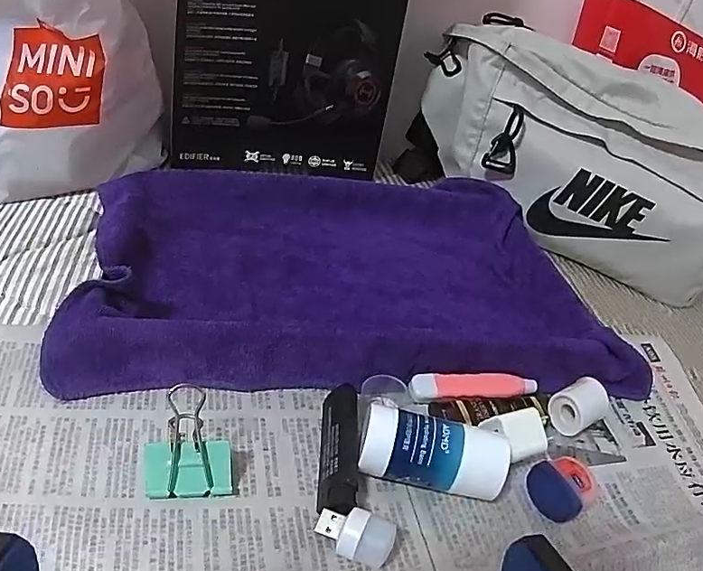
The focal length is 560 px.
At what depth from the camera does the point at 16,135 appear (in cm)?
39.6

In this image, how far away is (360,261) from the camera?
43.7 centimetres

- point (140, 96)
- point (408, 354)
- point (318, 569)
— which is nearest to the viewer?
point (318, 569)

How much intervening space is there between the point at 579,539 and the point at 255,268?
0.281m

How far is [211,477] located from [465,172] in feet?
1.280

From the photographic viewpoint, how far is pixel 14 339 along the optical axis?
298 millimetres

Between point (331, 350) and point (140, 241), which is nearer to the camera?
point (331, 350)

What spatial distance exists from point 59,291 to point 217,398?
15.5 centimetres

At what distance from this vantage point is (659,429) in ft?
1.145

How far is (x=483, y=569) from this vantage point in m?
0.236

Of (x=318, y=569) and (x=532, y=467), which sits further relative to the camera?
(x=532, y=467)

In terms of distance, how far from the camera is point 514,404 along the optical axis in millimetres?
330

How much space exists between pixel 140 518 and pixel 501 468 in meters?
0.176

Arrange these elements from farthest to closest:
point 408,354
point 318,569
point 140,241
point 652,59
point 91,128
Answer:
point 652,59 → point 91,128 → point 140,241 → point 408,354 → point 318,569

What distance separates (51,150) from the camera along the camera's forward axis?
419 mm

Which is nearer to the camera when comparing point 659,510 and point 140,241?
point 659,510

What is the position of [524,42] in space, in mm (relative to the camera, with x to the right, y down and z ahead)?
(169, -235, 480)

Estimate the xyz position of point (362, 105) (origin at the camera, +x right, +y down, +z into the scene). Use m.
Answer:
(0.015, -0.180, 0.535)

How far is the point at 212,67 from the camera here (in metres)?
0.484

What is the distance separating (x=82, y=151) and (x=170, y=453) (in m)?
0.315

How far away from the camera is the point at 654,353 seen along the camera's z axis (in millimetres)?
415

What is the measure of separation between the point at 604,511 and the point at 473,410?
10.1 cm

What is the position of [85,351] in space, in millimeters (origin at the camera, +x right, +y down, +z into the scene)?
(-143, 33, 275)
